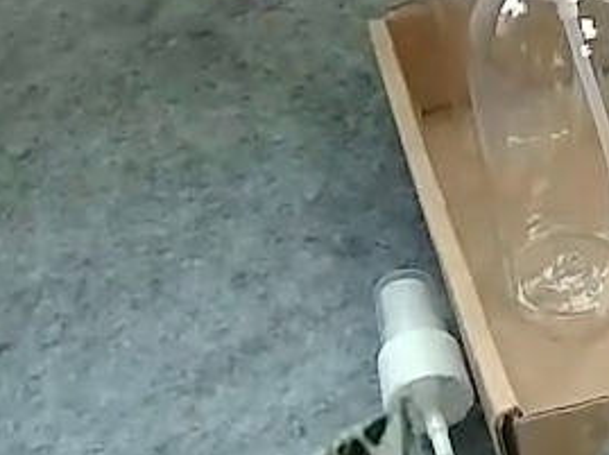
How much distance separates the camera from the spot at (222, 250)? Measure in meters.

0.318 meters

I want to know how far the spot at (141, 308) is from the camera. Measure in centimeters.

30.9 centimeters

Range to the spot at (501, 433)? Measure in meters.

0.212 meters

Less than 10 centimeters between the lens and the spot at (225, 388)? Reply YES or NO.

NO

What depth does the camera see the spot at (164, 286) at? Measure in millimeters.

314 millimeters

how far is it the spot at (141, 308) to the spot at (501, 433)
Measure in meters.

0.133 meters

